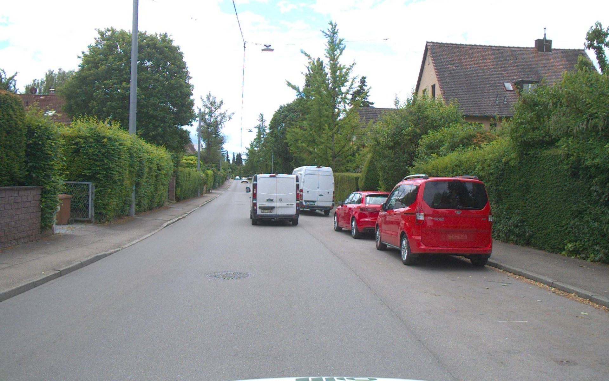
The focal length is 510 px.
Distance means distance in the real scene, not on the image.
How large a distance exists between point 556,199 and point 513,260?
198cm

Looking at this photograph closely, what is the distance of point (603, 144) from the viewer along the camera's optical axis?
375 inches

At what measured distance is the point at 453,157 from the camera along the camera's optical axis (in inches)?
645

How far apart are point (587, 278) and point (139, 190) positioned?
59.7ft

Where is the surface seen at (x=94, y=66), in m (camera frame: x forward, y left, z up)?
(34.53, 14.52, 7.73)

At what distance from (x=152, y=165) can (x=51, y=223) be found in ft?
35.4

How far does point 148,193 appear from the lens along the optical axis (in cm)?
2419

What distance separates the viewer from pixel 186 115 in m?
36.5

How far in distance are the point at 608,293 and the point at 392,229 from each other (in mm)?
4955

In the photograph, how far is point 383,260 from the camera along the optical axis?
10.6 metres

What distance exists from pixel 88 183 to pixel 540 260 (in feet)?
45.1

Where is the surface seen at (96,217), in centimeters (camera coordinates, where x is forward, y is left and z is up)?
(1708, 711, -95)

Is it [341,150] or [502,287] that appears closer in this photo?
[502,287]

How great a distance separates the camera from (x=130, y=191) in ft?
67.0

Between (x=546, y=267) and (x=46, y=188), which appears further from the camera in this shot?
(x=46, y=188)

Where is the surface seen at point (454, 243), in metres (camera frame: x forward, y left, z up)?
(9.76, -2.76, -1.02)

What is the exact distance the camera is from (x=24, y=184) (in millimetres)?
11343

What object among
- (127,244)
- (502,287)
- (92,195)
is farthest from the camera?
(92,195)

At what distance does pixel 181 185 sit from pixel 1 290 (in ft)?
102

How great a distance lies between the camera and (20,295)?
7094 millimetres

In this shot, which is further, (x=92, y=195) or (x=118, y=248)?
(x=92, y=195)

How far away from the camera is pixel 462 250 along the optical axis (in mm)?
9633

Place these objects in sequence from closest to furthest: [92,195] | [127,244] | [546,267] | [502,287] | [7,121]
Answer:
[502,287], [546,267], [7,121], [127,244], [92,195]
